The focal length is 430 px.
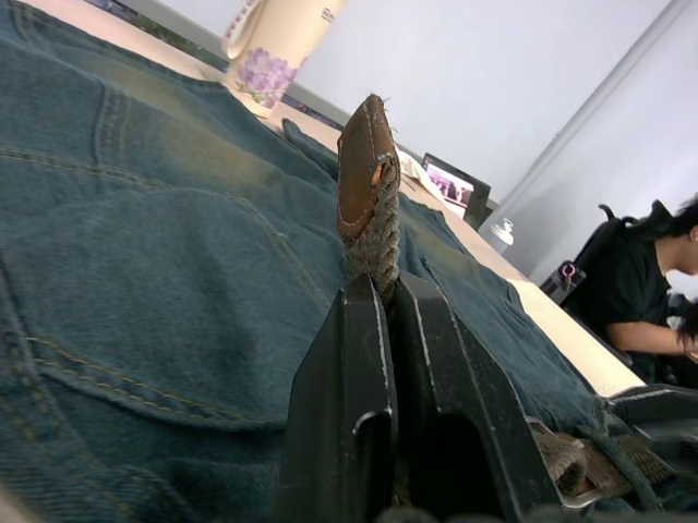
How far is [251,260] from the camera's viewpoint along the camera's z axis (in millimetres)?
220

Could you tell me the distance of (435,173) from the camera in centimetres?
87.0

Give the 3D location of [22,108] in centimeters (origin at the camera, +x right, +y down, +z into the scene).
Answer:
(-15.4, -7.2, 19.9)

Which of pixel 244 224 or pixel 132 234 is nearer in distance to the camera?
pixel 132 234

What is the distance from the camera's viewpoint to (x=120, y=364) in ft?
0.422

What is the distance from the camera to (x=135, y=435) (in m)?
0.116

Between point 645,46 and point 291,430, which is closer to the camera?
point 291,430

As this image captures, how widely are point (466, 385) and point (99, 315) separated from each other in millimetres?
124

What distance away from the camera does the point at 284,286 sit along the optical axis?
0.724 feet

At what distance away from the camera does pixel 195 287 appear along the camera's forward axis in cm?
17.8

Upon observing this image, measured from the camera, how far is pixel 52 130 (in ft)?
0.663

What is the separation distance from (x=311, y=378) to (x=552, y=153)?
4.570 feet

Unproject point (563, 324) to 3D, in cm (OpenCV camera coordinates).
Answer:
(31.2, 9.3, 60.8)

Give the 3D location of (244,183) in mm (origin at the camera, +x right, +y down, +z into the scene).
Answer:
(-70, -52, 292)

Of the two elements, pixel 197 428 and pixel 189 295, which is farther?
pixel 189 295

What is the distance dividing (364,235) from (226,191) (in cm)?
18.9

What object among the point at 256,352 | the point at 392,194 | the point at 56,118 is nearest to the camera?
the point at 392,194

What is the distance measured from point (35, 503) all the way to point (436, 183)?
0.852m

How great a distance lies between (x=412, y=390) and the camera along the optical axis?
2.52 inches

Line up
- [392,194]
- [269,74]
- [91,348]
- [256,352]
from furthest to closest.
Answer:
1. [269,74]
2. [256,352]
3. [91,348]
4. [392,194]

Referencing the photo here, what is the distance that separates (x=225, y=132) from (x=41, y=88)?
0.146 metres

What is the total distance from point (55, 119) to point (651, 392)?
0.321 m

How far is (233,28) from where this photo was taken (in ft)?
1.394
